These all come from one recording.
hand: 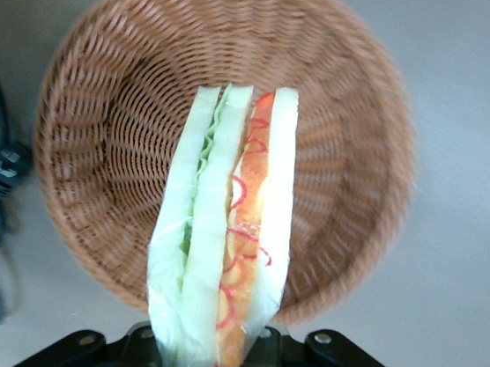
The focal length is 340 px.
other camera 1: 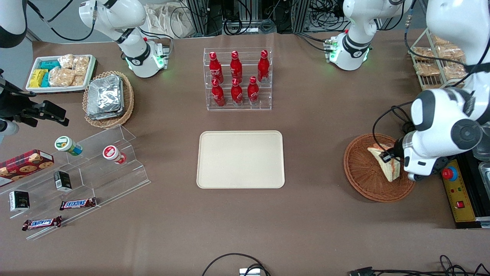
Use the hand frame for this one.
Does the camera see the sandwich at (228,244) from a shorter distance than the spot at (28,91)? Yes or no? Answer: yes
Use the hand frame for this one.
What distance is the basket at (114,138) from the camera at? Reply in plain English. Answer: About 0.305 meters from the camera.
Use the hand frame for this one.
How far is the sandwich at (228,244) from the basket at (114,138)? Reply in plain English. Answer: Approximately 0.220 meters.
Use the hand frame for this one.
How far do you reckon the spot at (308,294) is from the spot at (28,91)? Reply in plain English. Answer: Best guess: 0.313 meters.
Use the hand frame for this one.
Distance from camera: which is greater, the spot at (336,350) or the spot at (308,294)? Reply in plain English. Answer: The spot at (308,294), I'd say.
